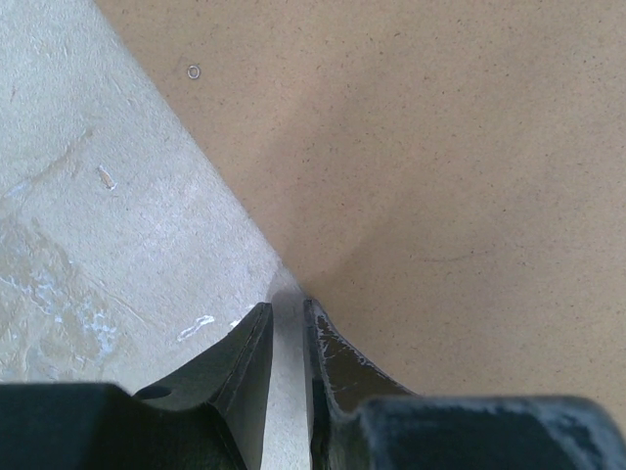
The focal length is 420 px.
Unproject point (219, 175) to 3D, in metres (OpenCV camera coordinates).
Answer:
(-0.033, -0.021, 0.148)

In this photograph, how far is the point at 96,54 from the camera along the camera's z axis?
145mm

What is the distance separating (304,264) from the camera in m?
0.150

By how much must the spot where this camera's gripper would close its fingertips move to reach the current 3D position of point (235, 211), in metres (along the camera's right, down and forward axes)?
(-0.019, -0.035, 0.001)

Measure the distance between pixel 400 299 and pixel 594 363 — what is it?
0.072 m

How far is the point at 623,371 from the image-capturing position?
14.6 centimetres

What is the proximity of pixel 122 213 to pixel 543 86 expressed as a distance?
0.490ft

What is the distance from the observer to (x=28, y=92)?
0.149m

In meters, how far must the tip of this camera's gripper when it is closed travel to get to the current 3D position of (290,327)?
0.010

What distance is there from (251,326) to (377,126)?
76 mm

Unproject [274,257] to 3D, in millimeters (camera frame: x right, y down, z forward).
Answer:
(-14, 8, 151)

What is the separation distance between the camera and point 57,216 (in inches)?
6.15

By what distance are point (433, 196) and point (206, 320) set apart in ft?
0.307

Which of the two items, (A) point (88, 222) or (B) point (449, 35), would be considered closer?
(B) point (449, 35)

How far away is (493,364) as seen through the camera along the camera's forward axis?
150 millimetres

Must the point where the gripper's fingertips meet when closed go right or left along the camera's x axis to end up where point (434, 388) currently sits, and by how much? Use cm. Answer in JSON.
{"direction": "right", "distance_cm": 5.3}

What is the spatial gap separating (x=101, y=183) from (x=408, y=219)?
0.364ft

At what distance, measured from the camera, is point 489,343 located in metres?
0.149

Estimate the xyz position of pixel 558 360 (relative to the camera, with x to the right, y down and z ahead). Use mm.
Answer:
(87, 44, 147)

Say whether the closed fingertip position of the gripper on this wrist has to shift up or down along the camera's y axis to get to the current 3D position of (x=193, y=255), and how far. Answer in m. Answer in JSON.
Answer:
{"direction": "up", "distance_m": 0.019}

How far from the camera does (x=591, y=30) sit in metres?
0.129

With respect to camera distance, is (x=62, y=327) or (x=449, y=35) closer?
(x=449, y=35)

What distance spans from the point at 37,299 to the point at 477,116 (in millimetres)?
176

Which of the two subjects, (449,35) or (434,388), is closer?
(449,35)

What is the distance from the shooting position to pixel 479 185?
5.50 inches
